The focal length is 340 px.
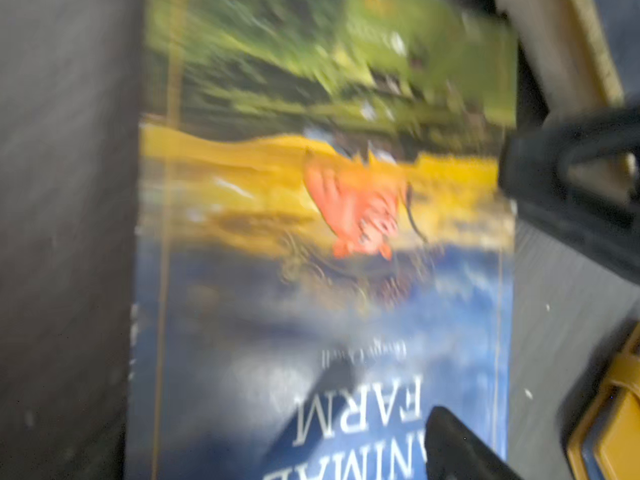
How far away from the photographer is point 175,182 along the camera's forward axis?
0.262 ft

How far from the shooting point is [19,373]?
0.08 meters

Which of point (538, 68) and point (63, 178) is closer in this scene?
point (63, 178)

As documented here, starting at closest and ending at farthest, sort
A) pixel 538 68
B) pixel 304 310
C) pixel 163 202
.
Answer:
pixel 163 202
pixel 304 310
pixel 538 68

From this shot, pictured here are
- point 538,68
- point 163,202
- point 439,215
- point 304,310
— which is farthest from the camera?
point 538,68

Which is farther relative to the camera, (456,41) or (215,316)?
(456,41)

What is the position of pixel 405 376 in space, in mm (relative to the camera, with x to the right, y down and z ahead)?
(29, 44, 123)

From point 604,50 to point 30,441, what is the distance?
230 mm

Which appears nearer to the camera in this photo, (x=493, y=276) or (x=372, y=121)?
(x=372, y=121)

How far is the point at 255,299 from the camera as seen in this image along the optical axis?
0.09m

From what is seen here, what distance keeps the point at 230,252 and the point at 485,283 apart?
0.11 meters

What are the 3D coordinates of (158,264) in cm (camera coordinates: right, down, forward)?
(-3.9, 0.5, 7.8)

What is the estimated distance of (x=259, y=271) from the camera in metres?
0.09

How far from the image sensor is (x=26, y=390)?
0.08 meters

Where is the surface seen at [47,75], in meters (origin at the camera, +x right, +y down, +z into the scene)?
(-0.070, -0.040, 0.079)

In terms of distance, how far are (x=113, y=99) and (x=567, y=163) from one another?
4.83 inches

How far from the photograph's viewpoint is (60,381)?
8.1 cm

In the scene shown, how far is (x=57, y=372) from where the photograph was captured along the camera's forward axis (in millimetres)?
81

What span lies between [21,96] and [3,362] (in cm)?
6.2

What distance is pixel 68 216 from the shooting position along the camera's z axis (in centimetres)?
8.2

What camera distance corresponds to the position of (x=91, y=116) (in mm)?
84

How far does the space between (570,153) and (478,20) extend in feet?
0.24

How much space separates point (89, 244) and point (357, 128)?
8.6 cm
